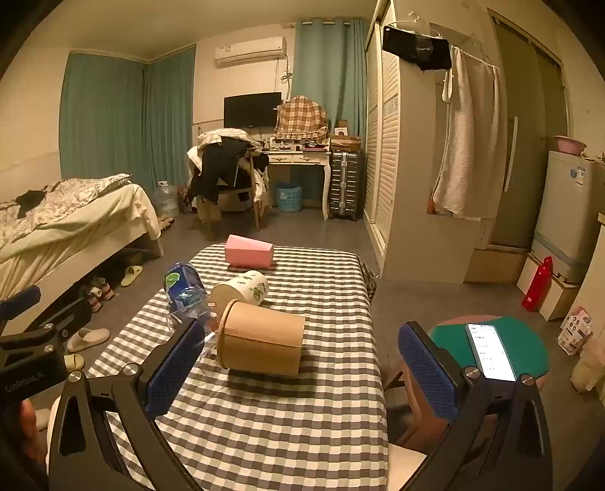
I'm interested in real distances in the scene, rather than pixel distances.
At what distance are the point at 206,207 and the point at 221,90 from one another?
1.688 meters

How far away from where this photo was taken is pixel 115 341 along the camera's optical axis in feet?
0.845

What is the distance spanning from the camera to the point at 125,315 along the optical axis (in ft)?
3.141

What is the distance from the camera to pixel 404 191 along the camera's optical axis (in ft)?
3.603

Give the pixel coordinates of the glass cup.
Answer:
[185,315]

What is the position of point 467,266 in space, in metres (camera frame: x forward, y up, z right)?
(1.218, -0.078, 1.052)

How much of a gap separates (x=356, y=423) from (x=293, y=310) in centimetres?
20.6

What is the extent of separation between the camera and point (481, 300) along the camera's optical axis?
3.609 ft

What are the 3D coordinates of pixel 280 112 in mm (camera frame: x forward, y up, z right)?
(2226, 1560, -248)

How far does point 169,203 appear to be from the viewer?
2.374 metres

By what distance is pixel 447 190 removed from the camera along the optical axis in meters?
1.028

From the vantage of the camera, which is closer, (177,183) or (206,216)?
(206,216)

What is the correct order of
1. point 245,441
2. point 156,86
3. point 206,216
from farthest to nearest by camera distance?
point 156,86 → point 206,216 → point 245,441

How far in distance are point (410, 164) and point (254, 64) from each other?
7.829ft

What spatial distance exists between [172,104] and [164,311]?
136.75 inches

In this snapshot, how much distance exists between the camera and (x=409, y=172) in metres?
1.048

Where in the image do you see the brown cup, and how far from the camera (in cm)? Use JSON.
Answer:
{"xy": [261, 342], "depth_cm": 21.7}

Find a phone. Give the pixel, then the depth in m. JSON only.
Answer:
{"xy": [491, 351], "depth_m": 0.280}

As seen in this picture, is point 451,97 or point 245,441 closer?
point 245,441

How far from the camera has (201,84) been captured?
2253mm
